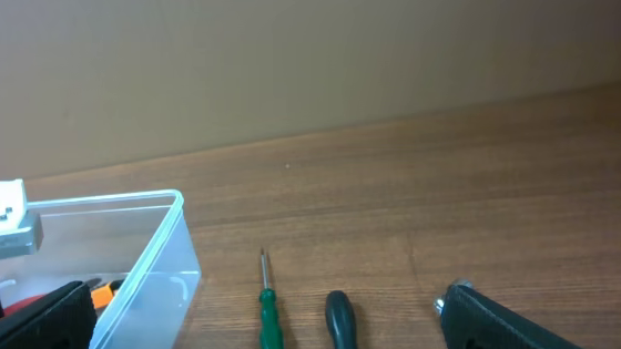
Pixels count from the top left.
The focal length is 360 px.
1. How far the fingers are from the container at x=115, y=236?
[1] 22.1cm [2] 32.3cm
[2]
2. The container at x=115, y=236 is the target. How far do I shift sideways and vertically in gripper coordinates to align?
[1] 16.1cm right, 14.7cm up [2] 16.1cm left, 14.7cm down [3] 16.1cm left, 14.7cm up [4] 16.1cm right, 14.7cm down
[2]
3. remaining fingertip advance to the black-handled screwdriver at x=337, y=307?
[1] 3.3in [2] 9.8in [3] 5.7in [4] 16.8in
[3]
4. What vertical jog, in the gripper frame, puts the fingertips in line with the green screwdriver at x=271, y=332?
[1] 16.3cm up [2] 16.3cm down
[2]
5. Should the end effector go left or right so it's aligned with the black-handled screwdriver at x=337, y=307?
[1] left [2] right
[2]
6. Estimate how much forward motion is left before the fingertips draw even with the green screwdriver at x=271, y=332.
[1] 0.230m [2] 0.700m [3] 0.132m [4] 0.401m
[3]
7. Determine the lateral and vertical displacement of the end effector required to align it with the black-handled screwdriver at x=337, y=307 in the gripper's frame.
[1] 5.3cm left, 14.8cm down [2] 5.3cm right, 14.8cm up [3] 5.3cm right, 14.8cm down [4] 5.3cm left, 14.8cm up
[3]
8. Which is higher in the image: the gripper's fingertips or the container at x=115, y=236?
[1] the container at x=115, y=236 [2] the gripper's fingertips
[1]
